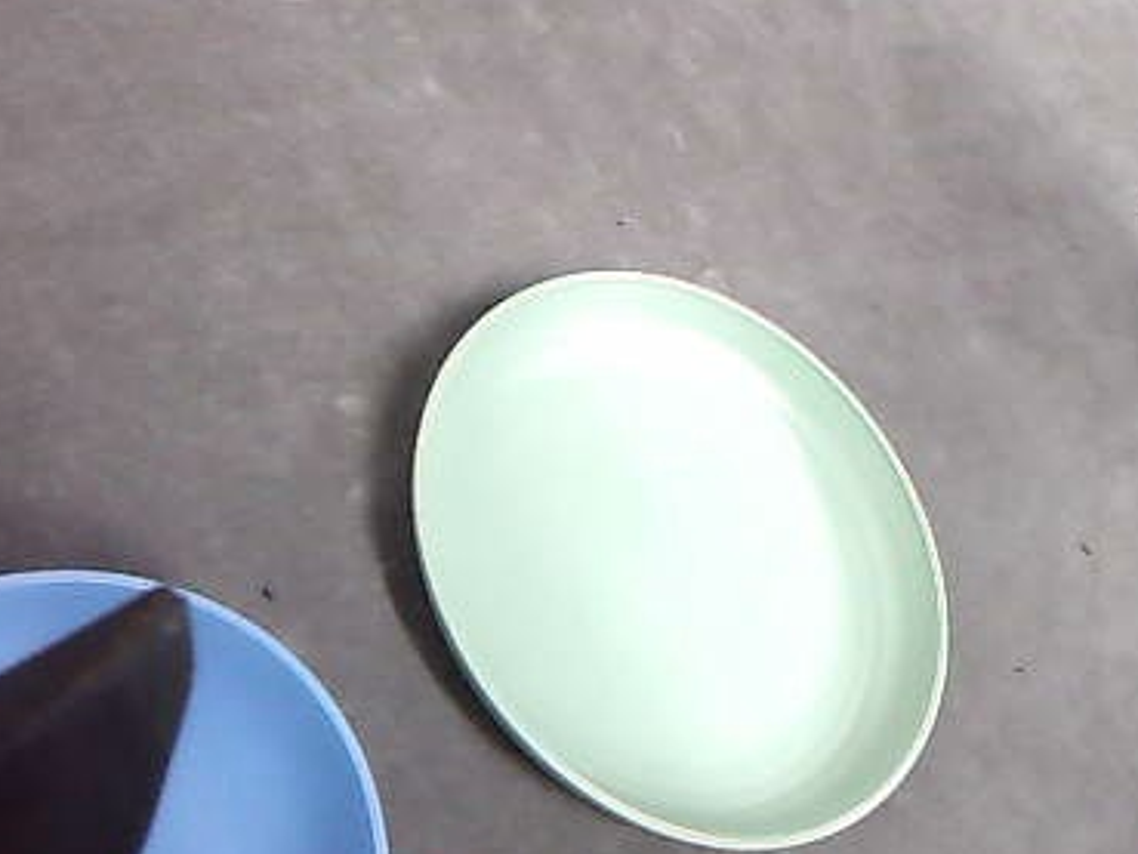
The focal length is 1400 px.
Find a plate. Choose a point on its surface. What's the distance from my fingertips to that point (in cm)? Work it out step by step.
Where the fingertips would meet: at (725, 618), depth ≈ 12.3 cm
Plate: at (683, 553), depth ≈ 47.0 cm
Forward = object depth - fingertip depth = 47.0 - 12.3 = 34.7 cm
Right of the fingertips ≈ -1.1 cm
Down from the fingertips ≈ 6.2 cm
Total distance = sqrt(forward^2 + right^2 + down^2) = sqrt(34.7^2 + (-1.1)^2 + 6.2^2) = 35.3 cm
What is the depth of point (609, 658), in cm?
42.9
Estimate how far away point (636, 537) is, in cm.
46.2
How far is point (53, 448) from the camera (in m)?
0.386
